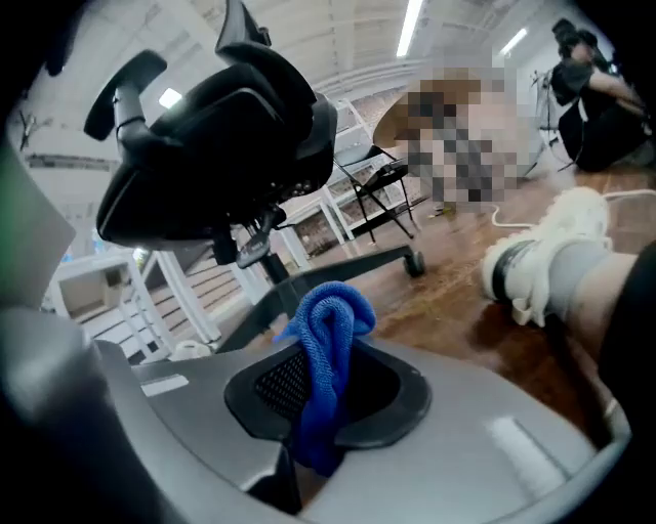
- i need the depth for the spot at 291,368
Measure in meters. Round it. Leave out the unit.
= 0.07
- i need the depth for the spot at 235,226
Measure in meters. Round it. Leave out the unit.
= 0.36
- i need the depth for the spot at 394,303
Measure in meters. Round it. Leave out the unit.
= 0.35
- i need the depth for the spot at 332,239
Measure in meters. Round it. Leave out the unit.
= 2.78
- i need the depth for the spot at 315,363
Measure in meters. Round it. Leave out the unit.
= 0.08
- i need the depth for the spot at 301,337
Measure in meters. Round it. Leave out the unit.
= 0.08
